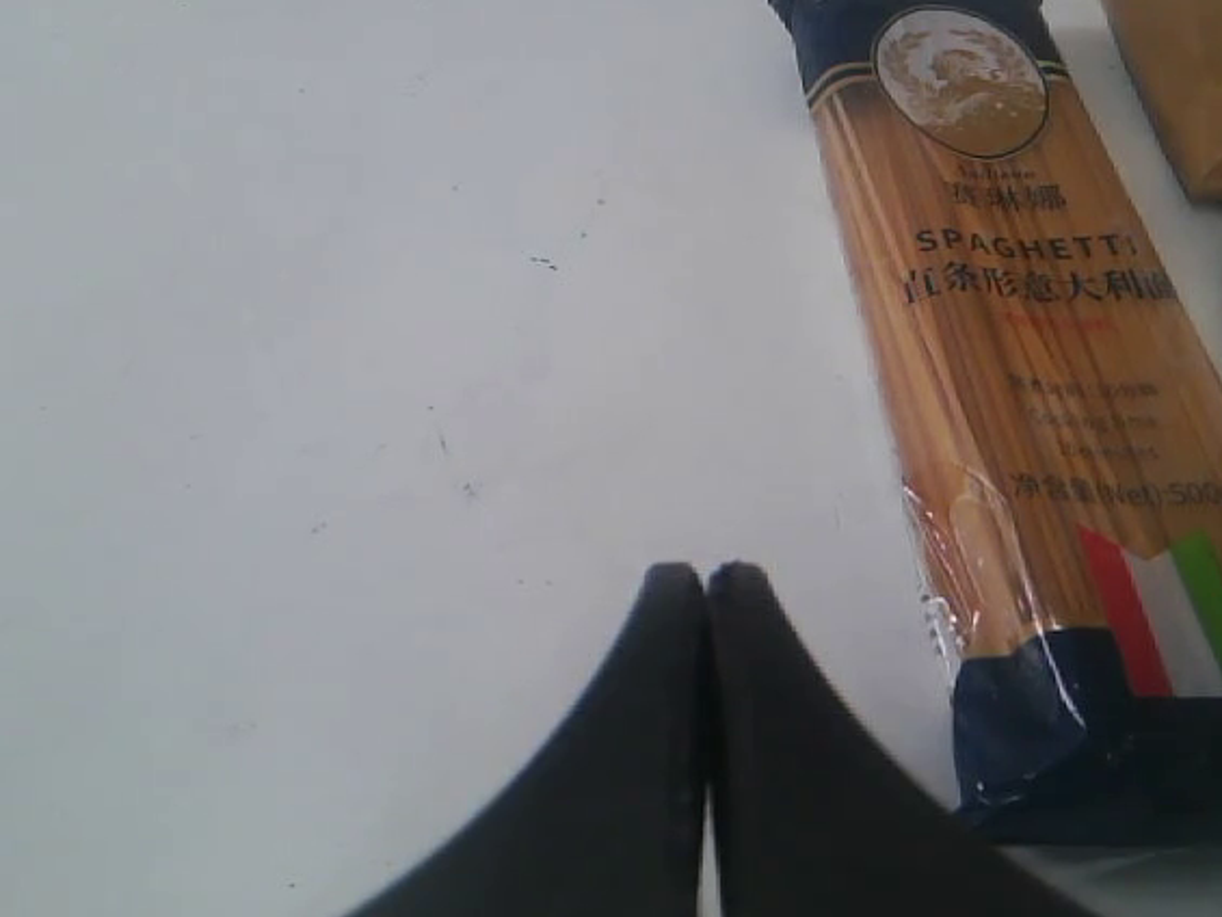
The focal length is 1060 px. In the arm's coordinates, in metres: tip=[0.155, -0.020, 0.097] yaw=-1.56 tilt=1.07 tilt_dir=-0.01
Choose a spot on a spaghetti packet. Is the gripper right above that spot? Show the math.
Spaghetti packet: at (1164, 688)
Spot straight below the gripper: (674, 910)
Offset right in the image ≈ 0.070 m
Offset up in the image ≈ 0.013 m
Image right, in the arm's axes = (cos(yaw), sin(yaw)) = (cos(-1.56), sin(-1.56)) = (0.011, -1.000)
Image up, in the arm's axes = (-sin(yaw), cos(yaw)) = (1.000, 0.011)
Move = offset right * image right + offset up * image up = 0.070 * (0.011, -1.000) + 0.013 * (1.000, 0.011) = (0.014, -0.070) m
Target = tip + move = (0.155, -0.020) + (0.014, -0.070) = (0.169, -0.090) m
Distance to move = sqrt(0.014^2 + (-0.070)^2) = 0.071 m
Lined up (within 0.02 m)? 0.071 >= 0.02, so no
